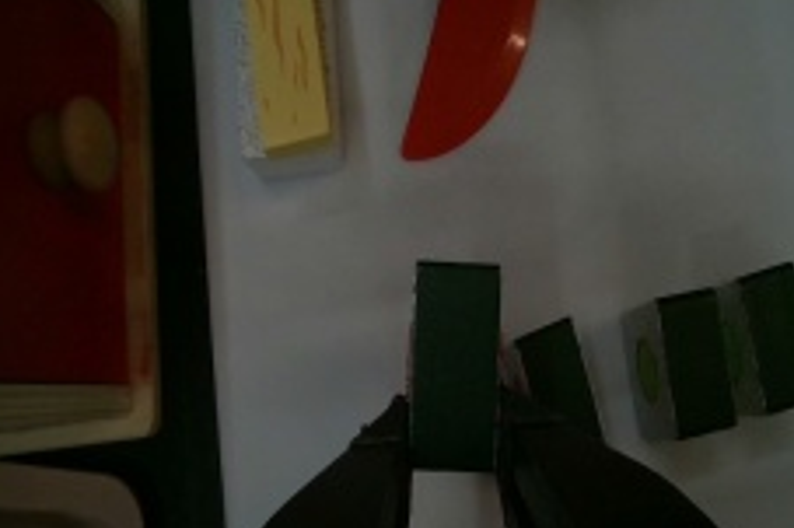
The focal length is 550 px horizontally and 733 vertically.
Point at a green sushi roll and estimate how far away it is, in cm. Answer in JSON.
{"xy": [708, 358], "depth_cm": 18.5}
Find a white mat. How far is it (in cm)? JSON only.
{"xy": [655, 127], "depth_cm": 22.5}
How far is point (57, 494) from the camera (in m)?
0.22
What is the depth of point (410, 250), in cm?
22.5
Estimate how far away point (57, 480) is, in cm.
21.7
